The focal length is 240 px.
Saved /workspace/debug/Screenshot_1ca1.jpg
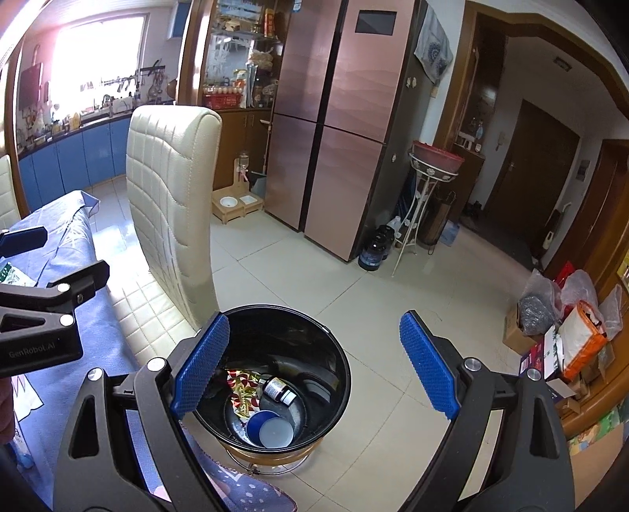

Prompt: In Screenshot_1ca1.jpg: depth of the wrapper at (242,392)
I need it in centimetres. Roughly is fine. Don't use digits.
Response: Forty centimetres

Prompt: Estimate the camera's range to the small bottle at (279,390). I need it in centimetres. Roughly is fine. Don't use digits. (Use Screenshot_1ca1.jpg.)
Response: Forty-four centimetres

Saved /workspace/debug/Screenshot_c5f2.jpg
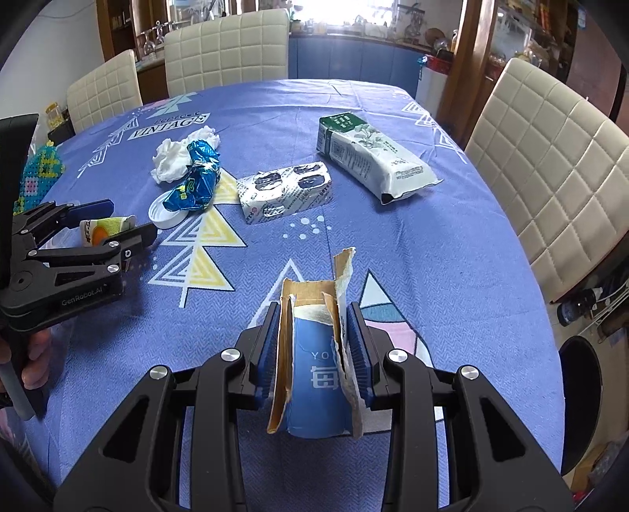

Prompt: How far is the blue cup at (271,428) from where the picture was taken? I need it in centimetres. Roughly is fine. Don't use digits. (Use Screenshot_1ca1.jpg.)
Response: Thirty-six centimetres

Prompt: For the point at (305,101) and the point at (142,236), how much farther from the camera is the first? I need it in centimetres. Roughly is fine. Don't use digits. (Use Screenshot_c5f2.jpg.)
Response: Twenty centimetres

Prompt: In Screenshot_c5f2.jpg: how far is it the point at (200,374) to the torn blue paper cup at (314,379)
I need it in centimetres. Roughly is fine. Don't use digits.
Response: Five centimetres

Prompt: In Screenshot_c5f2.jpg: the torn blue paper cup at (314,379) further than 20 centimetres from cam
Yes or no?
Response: No

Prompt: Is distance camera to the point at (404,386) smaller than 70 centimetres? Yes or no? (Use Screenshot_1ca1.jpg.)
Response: No

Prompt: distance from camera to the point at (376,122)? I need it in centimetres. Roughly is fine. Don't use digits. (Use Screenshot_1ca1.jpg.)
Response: One hundred five centimetres

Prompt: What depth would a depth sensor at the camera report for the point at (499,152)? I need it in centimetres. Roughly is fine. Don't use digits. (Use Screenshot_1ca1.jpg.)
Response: Two hundred forty-six centimetres

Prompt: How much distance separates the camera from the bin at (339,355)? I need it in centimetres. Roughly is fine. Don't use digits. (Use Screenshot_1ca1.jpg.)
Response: Thirty-two centimetres

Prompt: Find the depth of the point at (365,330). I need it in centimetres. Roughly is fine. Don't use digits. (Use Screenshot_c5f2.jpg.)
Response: Nine centimetres

